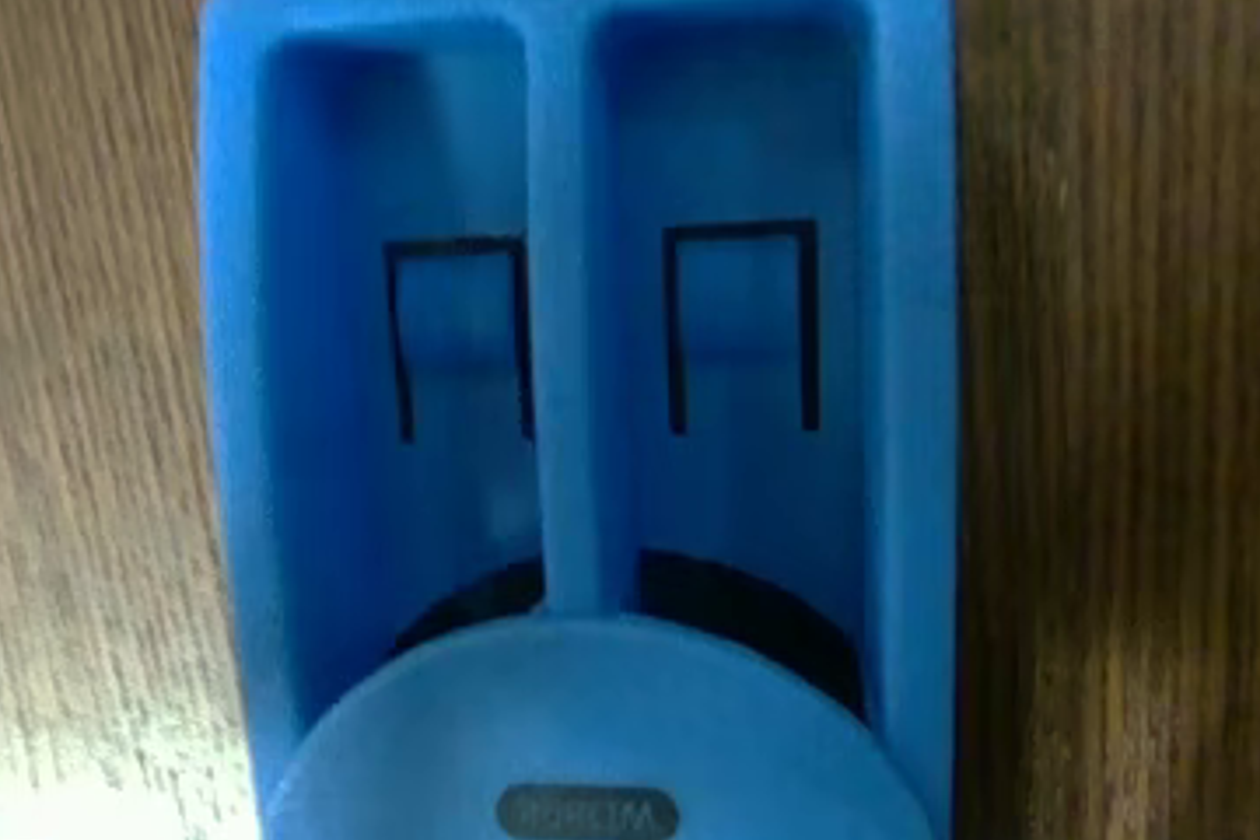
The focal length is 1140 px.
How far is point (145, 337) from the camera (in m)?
0.107
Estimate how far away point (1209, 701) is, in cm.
10.1
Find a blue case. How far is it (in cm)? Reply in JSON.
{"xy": [575, 159], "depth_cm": 7.6}
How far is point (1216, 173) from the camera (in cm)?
9.3
